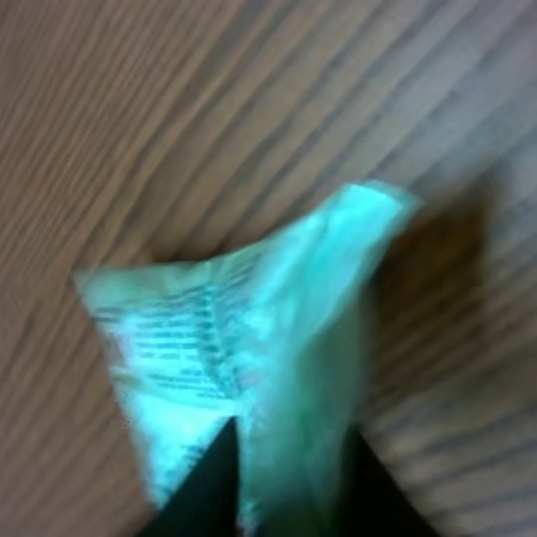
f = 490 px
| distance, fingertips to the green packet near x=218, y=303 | 5.9 cm. |
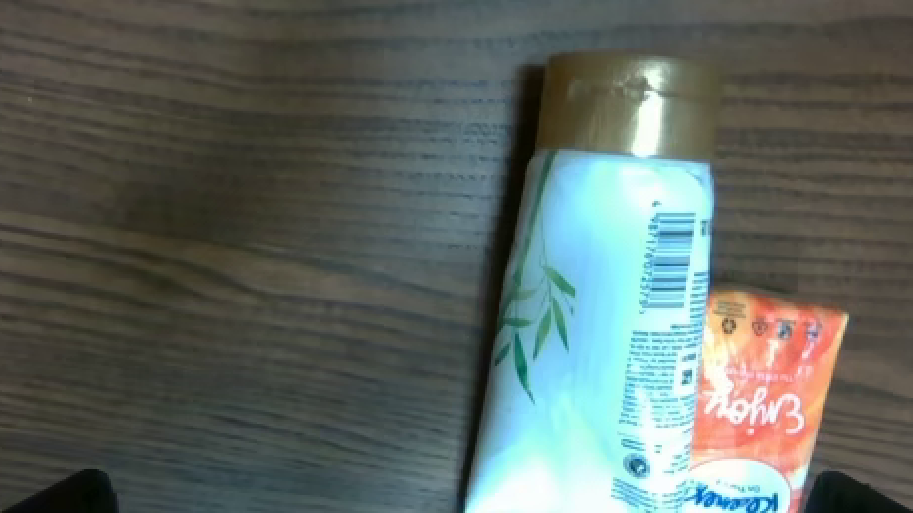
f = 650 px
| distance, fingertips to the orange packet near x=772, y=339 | 13.8 cm. |
